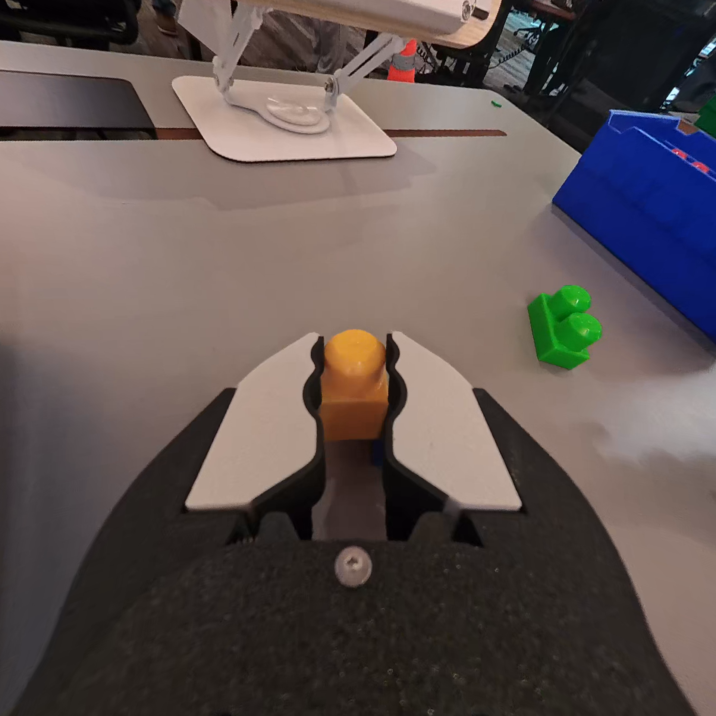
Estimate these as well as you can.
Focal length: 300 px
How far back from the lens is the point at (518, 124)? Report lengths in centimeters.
The camera is 56.6 cm from the point at (518, 124).
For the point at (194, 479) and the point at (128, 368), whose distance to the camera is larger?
The point at (128, 368) is farther.
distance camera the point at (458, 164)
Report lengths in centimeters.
It's about 41.0 cm away.
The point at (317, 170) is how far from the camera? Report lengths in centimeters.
I'd say 31.5 cm.
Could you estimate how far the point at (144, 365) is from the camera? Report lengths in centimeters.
Its depth is about 16.9 cm.
